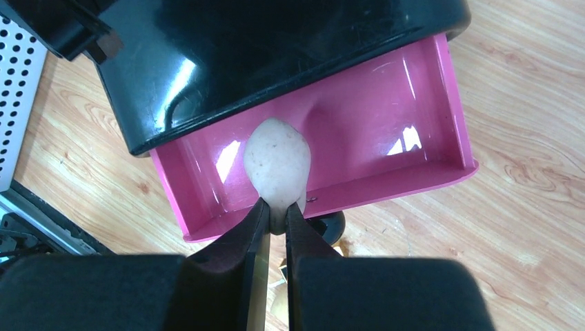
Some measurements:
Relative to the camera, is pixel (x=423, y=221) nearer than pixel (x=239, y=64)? no
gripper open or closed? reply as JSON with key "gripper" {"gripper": "closed"}
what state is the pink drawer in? pulled open
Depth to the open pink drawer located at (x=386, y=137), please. ~0.182 m
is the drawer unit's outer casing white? no, it's black
